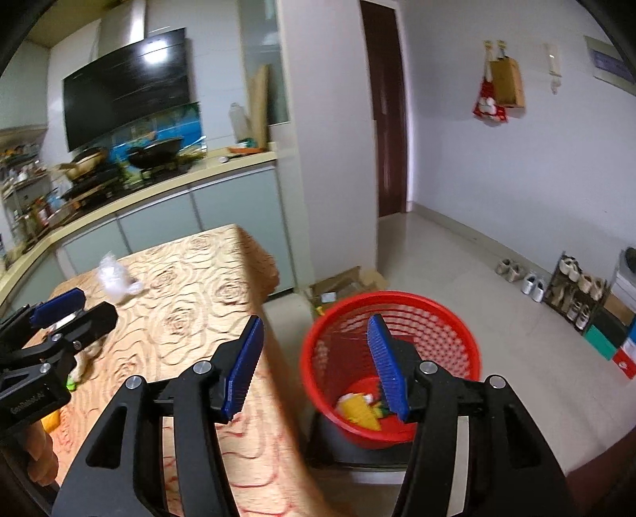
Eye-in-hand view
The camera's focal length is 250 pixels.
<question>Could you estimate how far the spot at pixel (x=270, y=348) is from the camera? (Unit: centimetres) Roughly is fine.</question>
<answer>30 centimetres.</answer>
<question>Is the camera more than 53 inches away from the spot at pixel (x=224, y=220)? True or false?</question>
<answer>False.</answer>
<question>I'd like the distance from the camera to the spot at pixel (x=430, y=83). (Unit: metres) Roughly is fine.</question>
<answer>1.41 metres.</answer>
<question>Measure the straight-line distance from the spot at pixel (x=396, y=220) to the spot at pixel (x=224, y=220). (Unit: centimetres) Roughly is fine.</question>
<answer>156 centimetres.</answer>
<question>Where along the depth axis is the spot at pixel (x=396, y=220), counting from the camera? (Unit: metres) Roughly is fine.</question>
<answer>2.08 metres.</answer>
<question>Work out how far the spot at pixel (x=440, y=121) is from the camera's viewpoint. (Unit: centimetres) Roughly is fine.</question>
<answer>152 centimetres.</answer>
